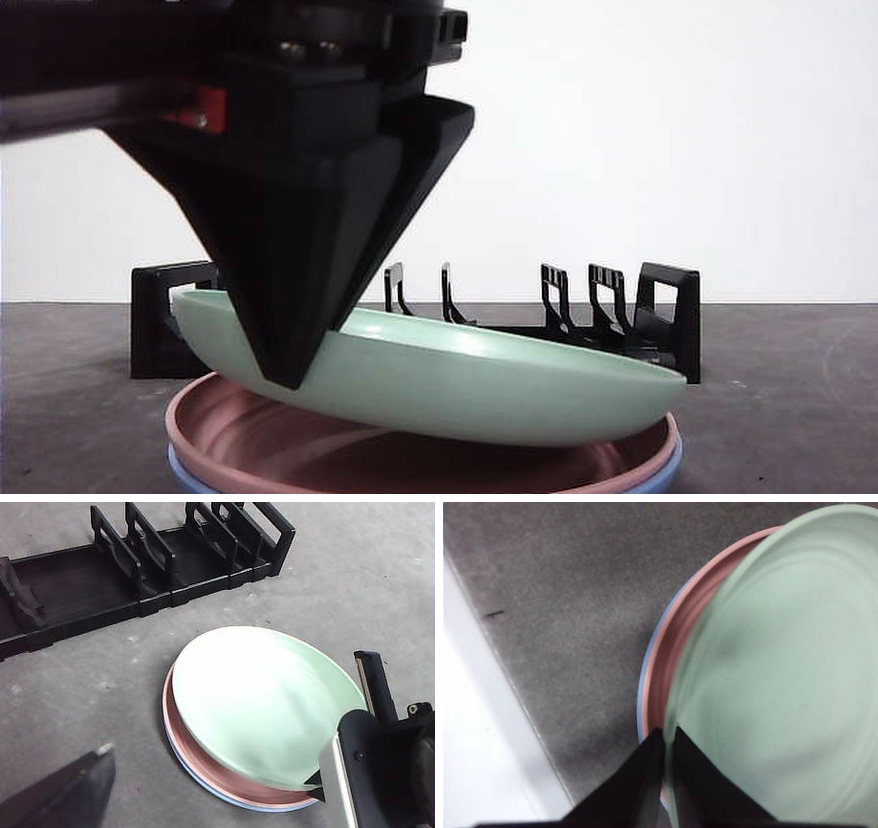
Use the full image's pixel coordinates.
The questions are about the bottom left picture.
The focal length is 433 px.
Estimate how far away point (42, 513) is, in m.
0.569
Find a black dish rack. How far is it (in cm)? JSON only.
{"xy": [118, 583], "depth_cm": 52.4}
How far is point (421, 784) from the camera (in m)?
0.204
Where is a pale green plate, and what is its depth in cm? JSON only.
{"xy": [261, 698], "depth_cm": 45.4}
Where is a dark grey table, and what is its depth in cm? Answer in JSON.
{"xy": [414, 564], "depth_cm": 75.9}
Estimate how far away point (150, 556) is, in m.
0.545
